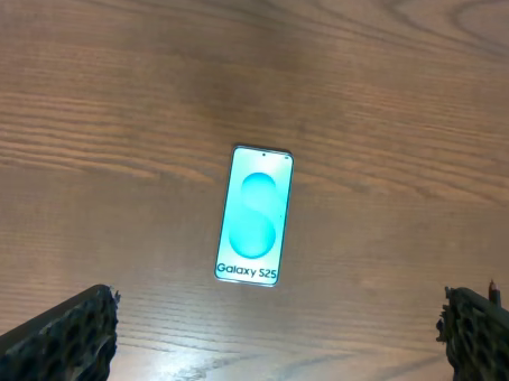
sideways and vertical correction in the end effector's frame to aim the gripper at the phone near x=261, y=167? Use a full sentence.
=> It's 1.9 cm to the left and 9.4 cm down in the gripper's frame.
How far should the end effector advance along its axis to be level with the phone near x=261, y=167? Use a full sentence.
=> Along the tool axis, the phone sits beyond the tool tip by 30.1 cm.
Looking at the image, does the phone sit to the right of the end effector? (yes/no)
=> no
